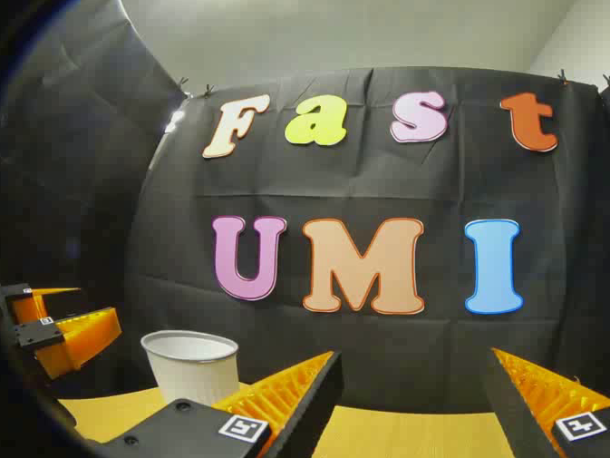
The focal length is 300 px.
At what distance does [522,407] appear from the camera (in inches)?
2.49

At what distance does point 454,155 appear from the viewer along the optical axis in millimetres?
807

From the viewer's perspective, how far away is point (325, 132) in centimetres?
101.9

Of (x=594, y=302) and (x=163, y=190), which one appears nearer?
(x=594, y=302)

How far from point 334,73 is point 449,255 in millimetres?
994

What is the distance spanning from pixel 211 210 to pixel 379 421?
3.061 ft

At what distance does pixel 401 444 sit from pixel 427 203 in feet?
2.39

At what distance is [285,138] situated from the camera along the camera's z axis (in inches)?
42.13

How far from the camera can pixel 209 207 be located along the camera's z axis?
1.08m

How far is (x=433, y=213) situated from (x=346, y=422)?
2.279 ft

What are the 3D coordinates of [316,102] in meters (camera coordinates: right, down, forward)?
(0.011, -0.556, 1.087)

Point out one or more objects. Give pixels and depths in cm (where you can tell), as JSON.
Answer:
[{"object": "bin", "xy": [189, 365]}, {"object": "desktop", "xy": [432, 449], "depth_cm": 43.2}]

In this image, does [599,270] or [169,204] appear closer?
[599,270]

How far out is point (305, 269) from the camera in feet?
2.86

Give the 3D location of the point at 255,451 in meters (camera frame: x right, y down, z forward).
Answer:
(-0.021, 0.064, 0.058)

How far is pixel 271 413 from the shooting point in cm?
8.4

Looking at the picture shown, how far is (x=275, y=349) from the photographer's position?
0.83m

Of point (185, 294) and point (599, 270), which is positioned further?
point (185, 294)
